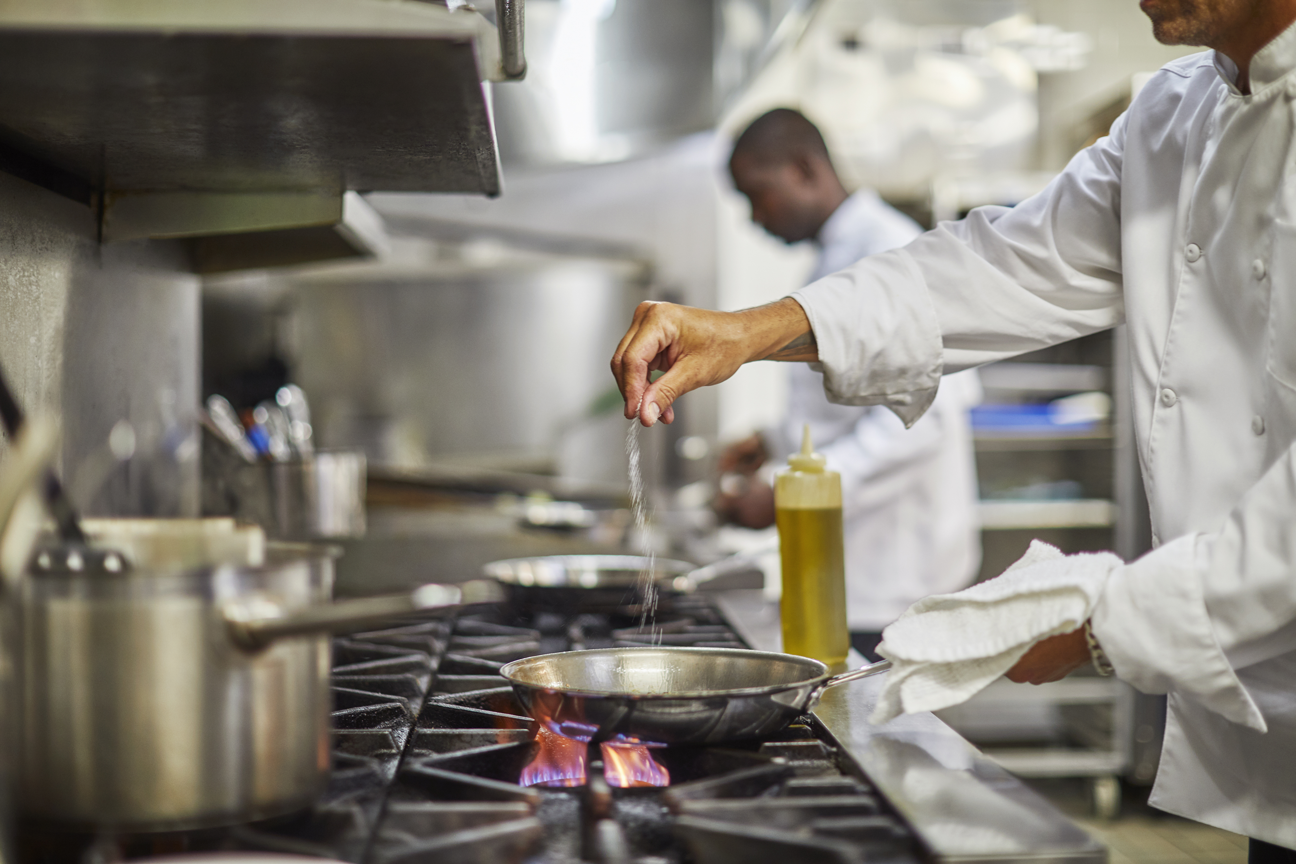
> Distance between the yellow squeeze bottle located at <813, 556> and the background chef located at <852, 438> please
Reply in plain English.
Somewhere around 1.15 meters.
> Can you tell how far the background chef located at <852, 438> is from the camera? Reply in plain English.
The background chef located at <852, 438> sits about 2.70 meters away.
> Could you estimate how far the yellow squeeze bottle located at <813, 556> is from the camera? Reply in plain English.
Maybe 1.57 meters.
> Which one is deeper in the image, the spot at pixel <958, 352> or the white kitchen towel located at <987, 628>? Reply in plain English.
That would be the spot at pixel <958, 352>.
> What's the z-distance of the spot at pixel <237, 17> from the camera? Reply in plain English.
Depth: 1.08 meters.
